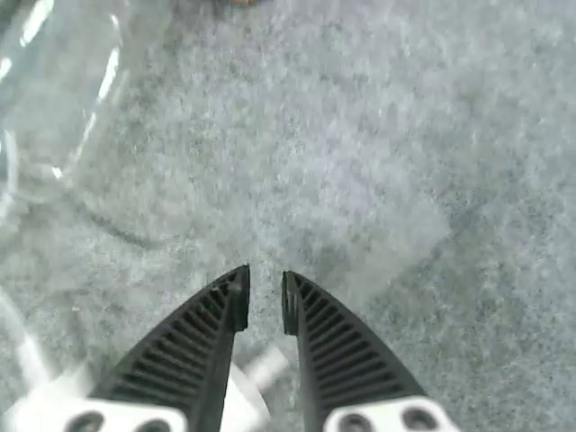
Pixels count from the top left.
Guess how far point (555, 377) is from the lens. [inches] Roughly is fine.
7 inches

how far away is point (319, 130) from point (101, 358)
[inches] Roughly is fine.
5 inches

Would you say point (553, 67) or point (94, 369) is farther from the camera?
point (553, 67)

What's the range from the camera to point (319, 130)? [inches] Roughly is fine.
7 inches

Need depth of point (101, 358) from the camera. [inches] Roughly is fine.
6 inches

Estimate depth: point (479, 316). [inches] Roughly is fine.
7 inches

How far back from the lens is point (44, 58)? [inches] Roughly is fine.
7 inches

